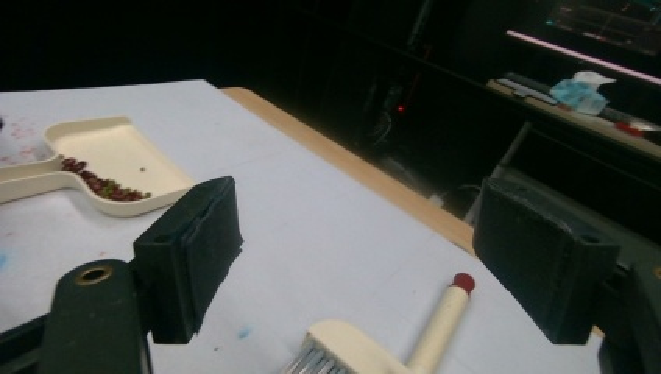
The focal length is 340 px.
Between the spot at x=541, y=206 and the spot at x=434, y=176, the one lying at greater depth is the spot at x=434, y=176.
